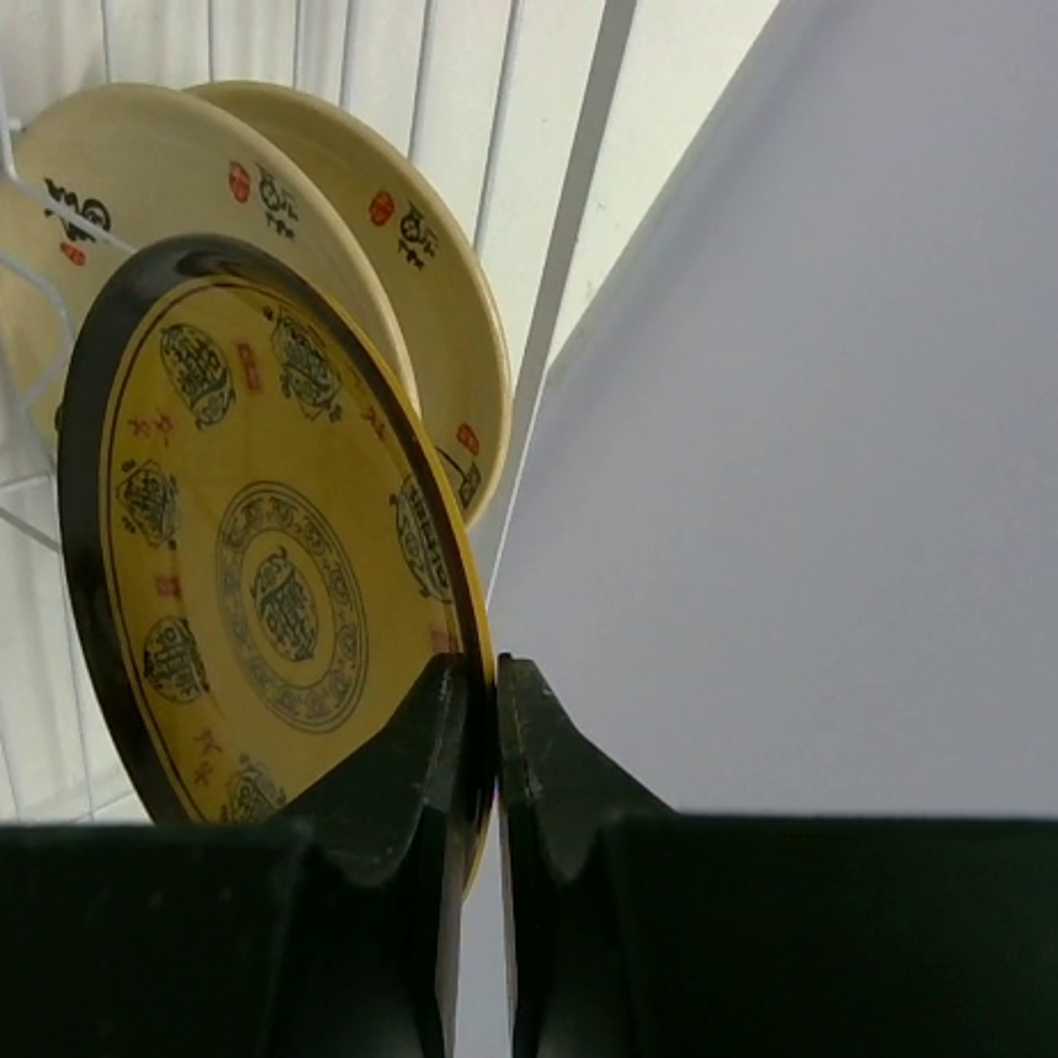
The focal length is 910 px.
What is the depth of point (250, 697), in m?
0.193
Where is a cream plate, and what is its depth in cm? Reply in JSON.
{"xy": [420, 250], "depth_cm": 23.6}
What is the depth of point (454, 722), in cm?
10.8
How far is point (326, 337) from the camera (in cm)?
14.8
